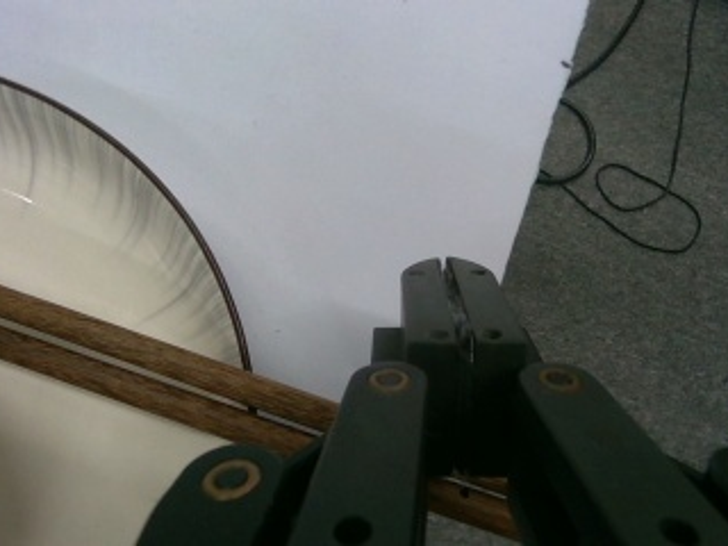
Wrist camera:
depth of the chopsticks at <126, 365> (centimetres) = 12
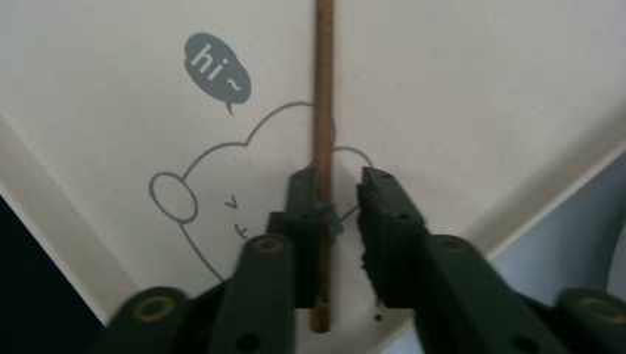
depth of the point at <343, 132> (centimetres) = 12
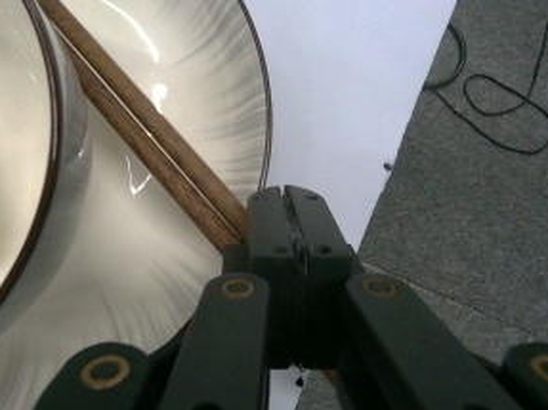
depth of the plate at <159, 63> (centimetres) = 15
